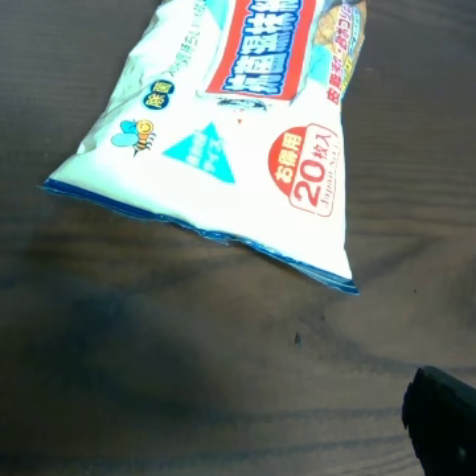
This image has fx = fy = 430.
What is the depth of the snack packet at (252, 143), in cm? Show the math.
True span ≈ 11.4 cm
Endpoints: (85, 139), (343, 146)
Span in the image = √((343 - 85)² + (146 - 139)²) = 258 px
Depth = focal length · true span / span in the image = 430 · 11.4 / 258 = 19.0 cm
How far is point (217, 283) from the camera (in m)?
0.193
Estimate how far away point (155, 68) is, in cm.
20.9
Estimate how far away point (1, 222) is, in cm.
17.6
